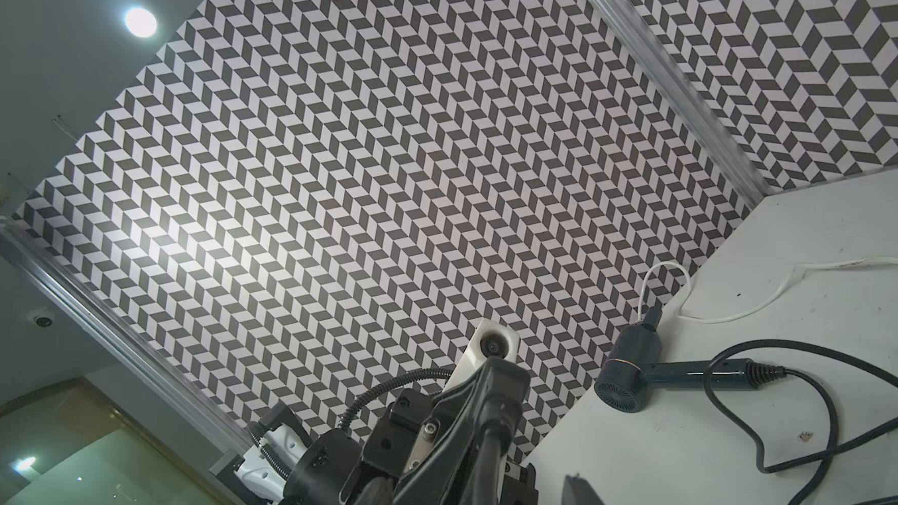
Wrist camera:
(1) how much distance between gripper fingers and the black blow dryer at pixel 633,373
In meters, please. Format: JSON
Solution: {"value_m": 0.441}
